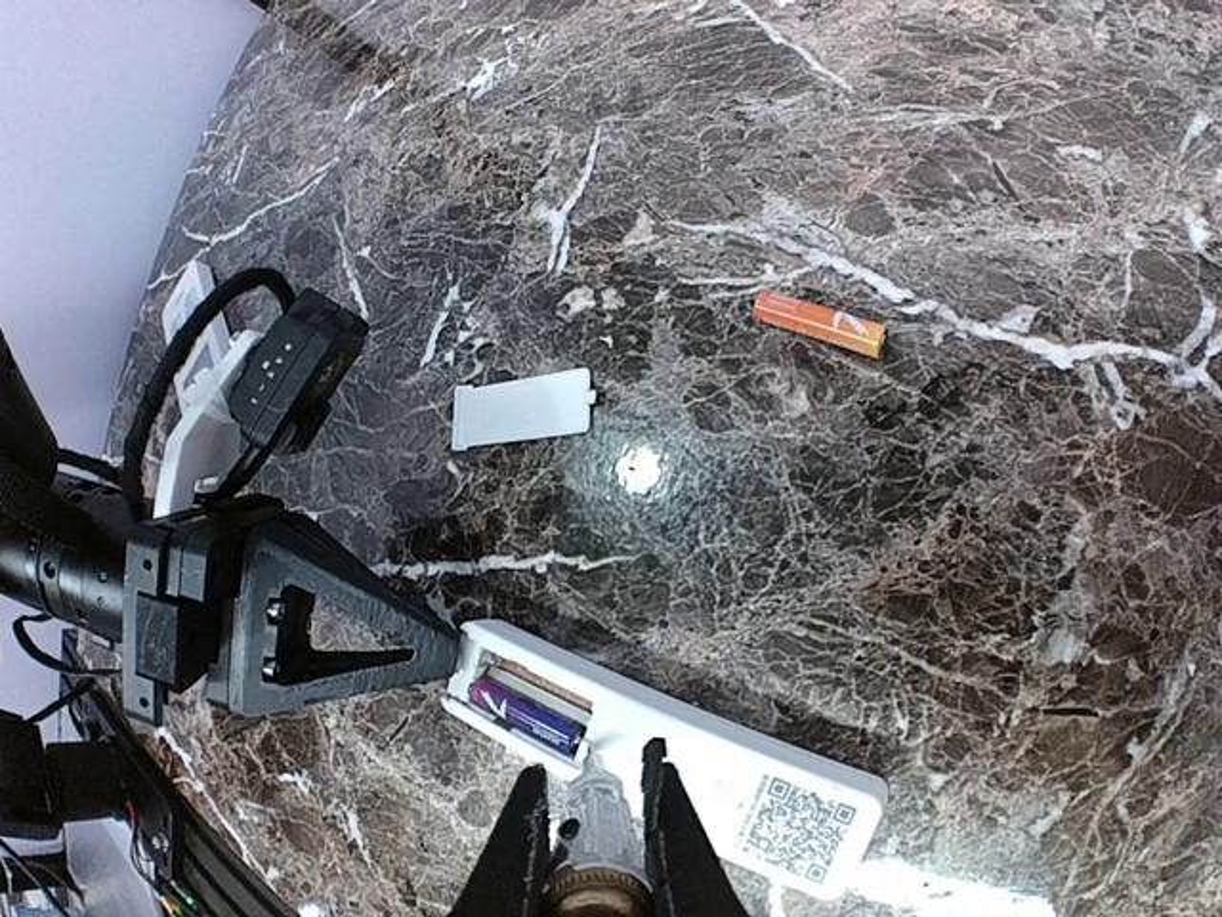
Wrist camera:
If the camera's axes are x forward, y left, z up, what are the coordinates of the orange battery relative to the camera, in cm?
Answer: (18.6, -6.8, 4.1)
